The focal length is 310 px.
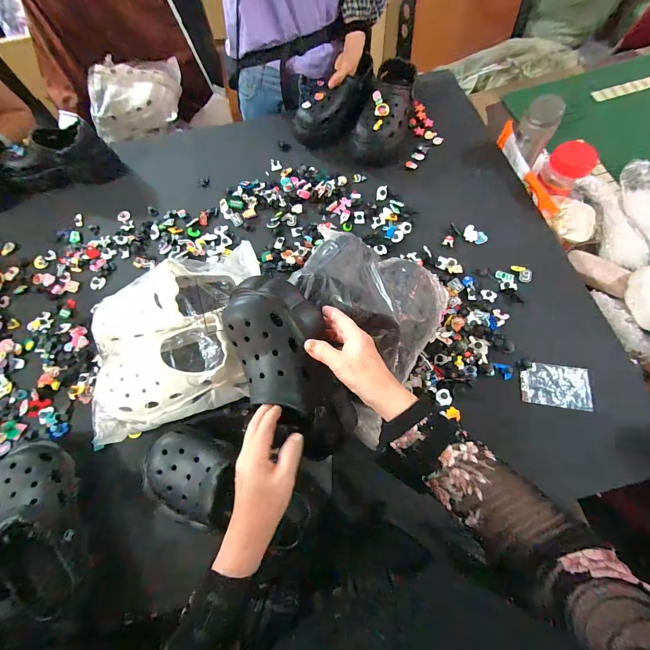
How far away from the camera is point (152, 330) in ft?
1.69

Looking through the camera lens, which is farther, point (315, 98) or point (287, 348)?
point (315, 98)

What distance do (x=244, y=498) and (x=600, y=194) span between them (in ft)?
3.39

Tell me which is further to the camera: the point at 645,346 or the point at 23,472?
the point at 645,346

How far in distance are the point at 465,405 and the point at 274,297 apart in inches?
14.56

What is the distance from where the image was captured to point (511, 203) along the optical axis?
2.202 feet

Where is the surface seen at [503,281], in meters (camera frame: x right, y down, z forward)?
(0.348, -0.085, 0.598)

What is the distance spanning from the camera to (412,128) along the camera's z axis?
752 millimetres

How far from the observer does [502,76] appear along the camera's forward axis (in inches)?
38.01

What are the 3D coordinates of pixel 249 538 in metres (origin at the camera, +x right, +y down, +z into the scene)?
(-0.074, 0.211, 0.303)

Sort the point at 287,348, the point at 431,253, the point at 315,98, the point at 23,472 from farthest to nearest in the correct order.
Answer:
1. the point at 315,98
2. the point at 431,253
3. the point at 23,472
4. the point at 287,348

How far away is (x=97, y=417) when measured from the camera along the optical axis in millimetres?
479

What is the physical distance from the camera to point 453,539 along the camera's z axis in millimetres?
320

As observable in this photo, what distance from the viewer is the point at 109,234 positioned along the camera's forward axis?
2.221 feet

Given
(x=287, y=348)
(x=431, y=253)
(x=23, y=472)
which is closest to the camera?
(x=287, y=348)

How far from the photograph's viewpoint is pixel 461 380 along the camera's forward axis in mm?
526

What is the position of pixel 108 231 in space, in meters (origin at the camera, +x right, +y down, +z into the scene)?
(-0.481, -0.207, 0.682)

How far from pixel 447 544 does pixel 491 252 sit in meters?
0.53

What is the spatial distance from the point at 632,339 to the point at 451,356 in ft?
1.44

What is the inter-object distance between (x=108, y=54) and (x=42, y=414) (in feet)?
3.92

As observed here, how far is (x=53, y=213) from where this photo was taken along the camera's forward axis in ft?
2.29

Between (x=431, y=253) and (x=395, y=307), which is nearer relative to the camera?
(x=395, y=307)

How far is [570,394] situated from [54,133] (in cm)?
117.0
